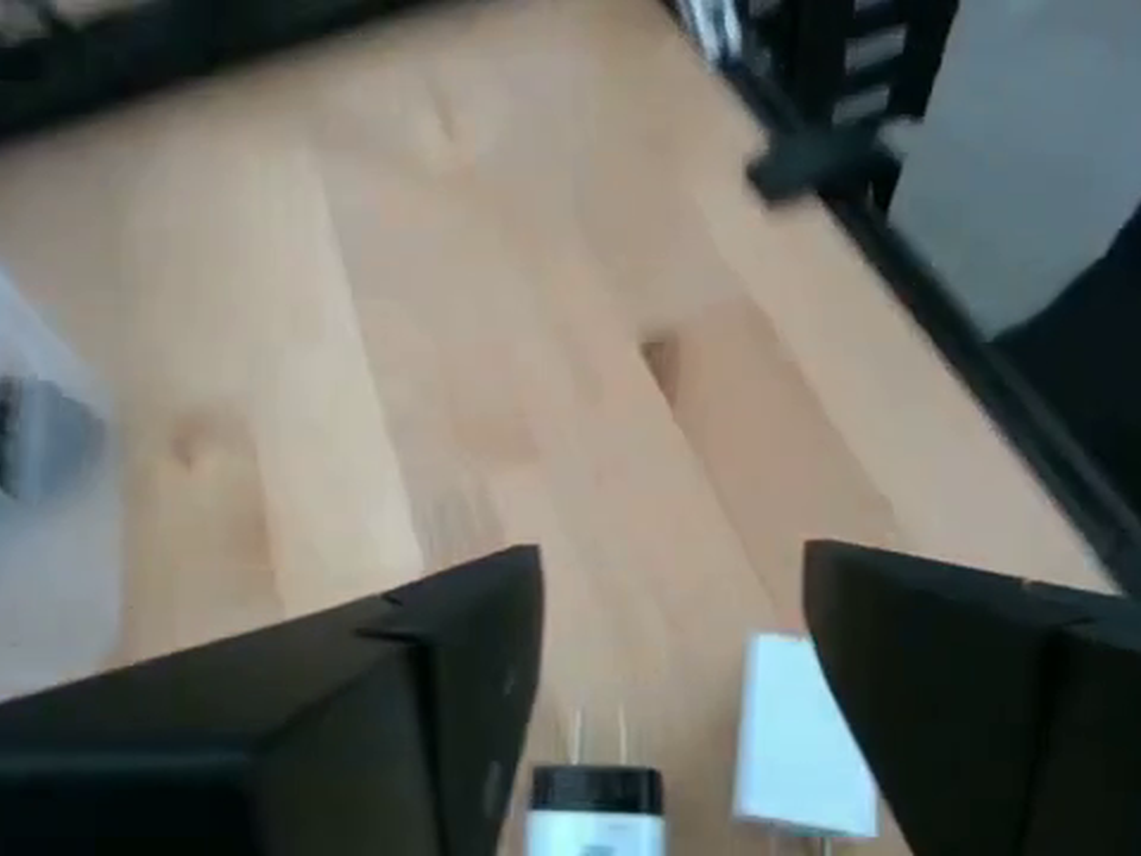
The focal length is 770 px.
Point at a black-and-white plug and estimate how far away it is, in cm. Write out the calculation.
Location: (597, 800)
Endpoints: (533, 782), (662, 782)
Apparent size = 662 − 533 = 129 px
Actual size ≈ 2.9 cm
Distance from the camera = focal length × actual size / apparent size = 770 × 2.9 / 129 = 17.3 cm
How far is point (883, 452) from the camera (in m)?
0.24
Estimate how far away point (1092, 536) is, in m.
0.22
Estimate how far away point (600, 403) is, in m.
0.26
